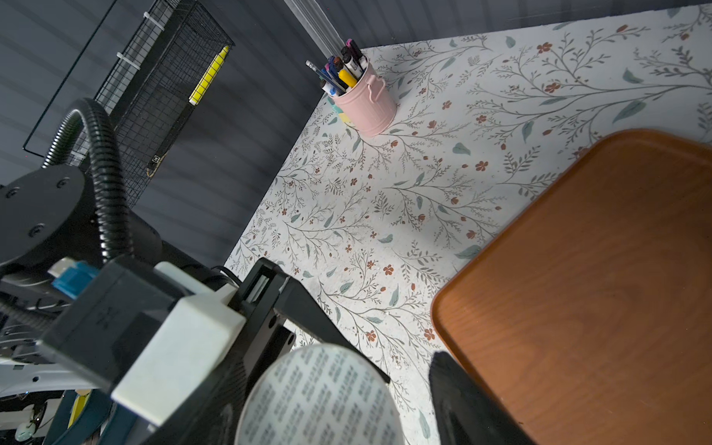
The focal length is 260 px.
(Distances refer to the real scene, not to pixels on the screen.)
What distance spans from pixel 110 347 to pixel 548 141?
44.8 centimetres

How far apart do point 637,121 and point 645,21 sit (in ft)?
0.451

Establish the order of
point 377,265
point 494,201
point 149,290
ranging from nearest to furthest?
1. point 149,290
2. point 494,201
3. point 377,265

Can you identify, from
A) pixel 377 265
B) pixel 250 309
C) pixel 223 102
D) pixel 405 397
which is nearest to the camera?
pixel 250 309

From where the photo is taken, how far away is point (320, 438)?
0.268ft

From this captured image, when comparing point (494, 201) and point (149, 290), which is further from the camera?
point (494, 201)

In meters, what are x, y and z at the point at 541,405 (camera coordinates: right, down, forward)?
(0.179, 0.166, 0.266)

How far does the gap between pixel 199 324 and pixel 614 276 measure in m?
0.357

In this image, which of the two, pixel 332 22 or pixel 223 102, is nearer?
pixel 223 102

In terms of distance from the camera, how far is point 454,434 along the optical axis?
0.272ft

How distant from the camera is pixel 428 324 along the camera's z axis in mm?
355

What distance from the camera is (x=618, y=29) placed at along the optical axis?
35.4 cm

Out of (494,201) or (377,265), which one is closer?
(494,201)

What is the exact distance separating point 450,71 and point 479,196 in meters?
0.256

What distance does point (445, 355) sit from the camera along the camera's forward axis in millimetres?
91

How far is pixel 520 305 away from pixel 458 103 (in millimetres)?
318

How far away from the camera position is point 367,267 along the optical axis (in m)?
0.442

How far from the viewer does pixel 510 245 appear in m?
0.330

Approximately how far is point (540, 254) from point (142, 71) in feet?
2.445

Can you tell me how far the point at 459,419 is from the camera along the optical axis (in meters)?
0.077

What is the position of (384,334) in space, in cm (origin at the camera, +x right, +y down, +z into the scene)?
(4.1, 15.2, 38.2)

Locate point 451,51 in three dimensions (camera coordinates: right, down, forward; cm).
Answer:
(18.3, -30.9, 51.0)

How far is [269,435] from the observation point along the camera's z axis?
80 millimetres
